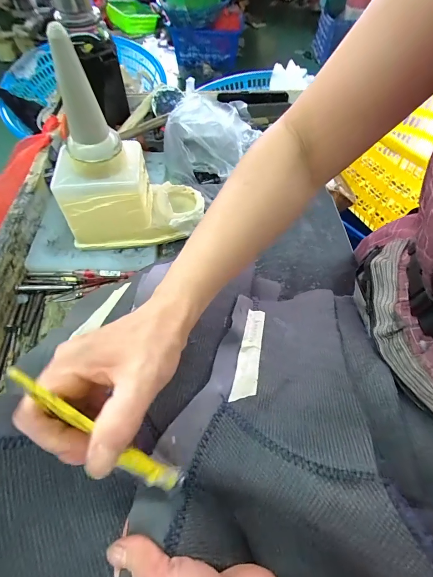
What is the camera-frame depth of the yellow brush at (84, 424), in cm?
17.1
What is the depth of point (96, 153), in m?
0.381
